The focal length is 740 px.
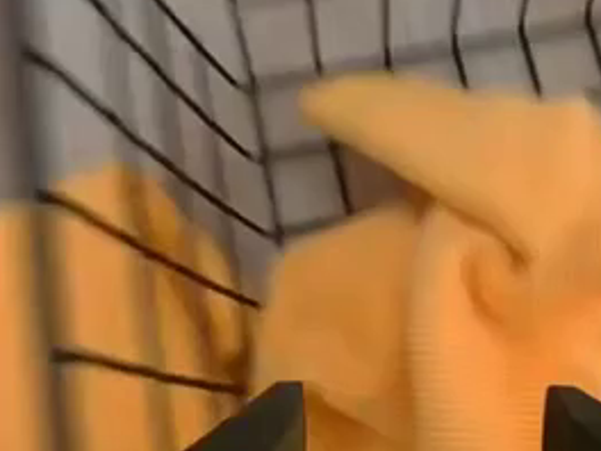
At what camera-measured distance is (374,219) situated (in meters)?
0.20

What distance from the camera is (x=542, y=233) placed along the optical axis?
16.4cm

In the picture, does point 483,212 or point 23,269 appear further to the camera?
point 23,269

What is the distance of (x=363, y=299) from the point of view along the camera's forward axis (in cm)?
18.2

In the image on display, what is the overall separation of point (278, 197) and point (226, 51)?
0.06m

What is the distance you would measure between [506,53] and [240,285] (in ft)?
0.41

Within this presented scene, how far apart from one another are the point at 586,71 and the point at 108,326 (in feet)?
0.60

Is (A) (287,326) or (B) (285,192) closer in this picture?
(A) (287,326)

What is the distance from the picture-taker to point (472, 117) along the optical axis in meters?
0.18

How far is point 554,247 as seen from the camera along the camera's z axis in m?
0.16

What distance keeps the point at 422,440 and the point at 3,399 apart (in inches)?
5.15

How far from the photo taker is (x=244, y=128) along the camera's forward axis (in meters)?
0.26

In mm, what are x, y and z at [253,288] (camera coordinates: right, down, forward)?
(-15, 21, 245)

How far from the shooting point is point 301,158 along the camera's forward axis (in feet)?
0.85

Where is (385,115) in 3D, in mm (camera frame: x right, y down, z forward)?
(23, -28, 193)

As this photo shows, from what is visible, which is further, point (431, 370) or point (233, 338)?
point (233, 338)

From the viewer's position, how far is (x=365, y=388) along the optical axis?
173 millimetres

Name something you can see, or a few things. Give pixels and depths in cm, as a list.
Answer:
- crumpled orange towel (495,258): 16.8 cm
